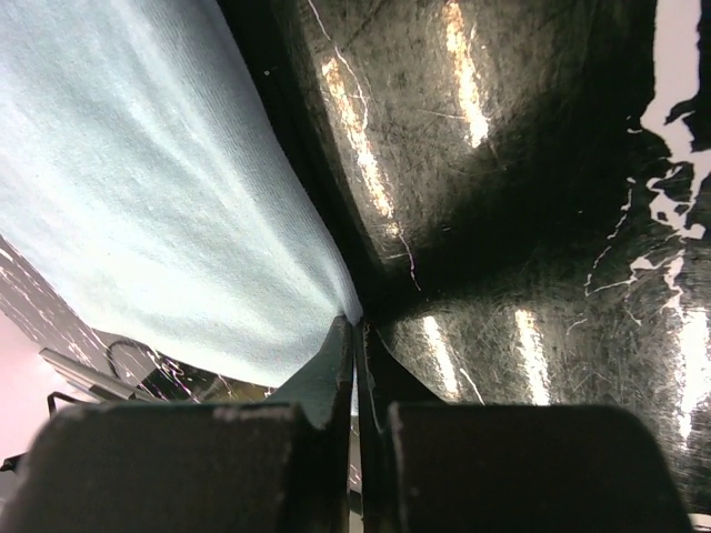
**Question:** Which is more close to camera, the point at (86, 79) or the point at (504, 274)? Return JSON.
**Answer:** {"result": "point at (504, 274)"}

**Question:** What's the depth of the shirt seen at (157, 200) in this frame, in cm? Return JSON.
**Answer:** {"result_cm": 15.5}

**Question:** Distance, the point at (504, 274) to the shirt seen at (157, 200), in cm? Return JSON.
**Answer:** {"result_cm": 12.1}

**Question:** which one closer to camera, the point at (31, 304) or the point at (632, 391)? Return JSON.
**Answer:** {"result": "point at (632, 391)"}

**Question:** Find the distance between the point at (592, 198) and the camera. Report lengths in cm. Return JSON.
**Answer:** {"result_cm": 8.5}

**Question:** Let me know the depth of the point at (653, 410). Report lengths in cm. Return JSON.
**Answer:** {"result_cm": 11.0}

